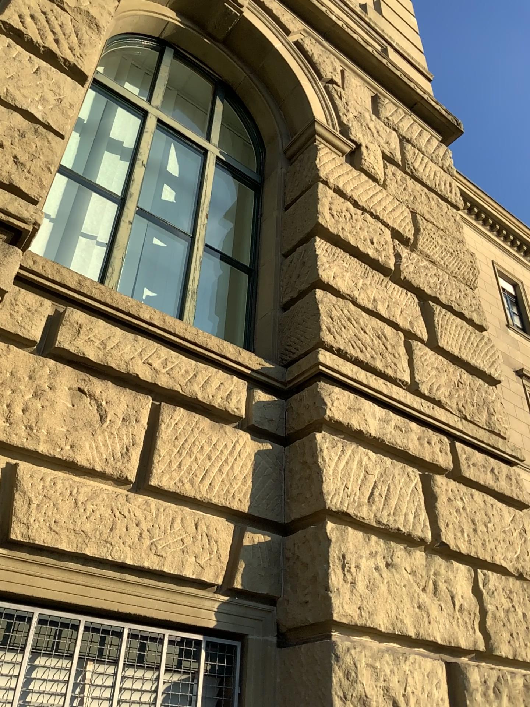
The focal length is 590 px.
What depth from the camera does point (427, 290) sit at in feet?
15.2

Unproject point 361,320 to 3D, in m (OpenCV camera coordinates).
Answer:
(0.64, -0.17, 3.86)

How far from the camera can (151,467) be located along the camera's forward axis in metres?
2.77

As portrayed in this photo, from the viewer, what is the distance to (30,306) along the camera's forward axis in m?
2.73

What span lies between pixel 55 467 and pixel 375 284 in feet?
8.47

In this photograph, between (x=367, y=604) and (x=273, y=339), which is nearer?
(x=367, y=604)

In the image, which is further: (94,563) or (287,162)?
(287,162)

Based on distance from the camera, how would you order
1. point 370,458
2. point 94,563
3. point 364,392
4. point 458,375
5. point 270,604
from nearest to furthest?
point 94,563
point 270,604
point 370,458
point 364,392
point 458,375

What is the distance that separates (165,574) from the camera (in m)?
2.57

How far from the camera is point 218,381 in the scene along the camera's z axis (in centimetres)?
321

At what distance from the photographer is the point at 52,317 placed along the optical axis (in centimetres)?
278

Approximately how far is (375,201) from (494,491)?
245 centimetres

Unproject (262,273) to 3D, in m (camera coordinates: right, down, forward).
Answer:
(-0.01, -0.54, 4.36)

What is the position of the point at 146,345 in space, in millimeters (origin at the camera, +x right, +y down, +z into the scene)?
(-605, -6, 3016)

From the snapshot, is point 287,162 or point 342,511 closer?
point 342,511

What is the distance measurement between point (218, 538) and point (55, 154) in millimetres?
2012

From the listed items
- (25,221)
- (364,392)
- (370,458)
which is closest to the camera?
(25,221)

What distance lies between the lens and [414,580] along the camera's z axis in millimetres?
2969

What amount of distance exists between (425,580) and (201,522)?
3.96 feet

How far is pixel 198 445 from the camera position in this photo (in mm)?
2979

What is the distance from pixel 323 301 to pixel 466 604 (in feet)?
6.25

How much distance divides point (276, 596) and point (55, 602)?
106 cm

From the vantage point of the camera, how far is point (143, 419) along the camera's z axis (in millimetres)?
2854
